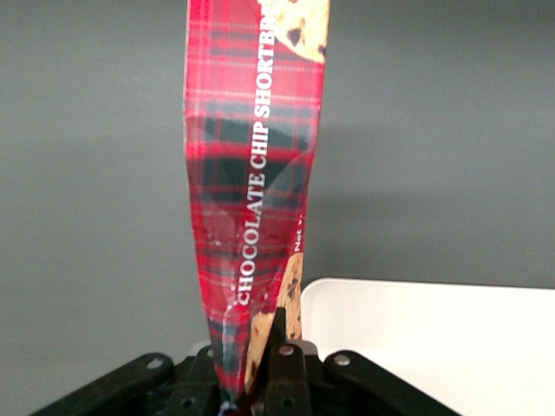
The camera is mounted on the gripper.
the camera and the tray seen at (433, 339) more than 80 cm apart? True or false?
false
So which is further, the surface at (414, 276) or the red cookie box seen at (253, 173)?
the surface at (414, 276)
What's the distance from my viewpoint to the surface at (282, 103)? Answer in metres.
roughly 0.080 m
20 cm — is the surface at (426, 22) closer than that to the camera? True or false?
false
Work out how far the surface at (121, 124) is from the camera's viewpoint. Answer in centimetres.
roughly 37.1 cm
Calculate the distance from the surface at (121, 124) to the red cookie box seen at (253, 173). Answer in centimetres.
roughly 34.6 cm
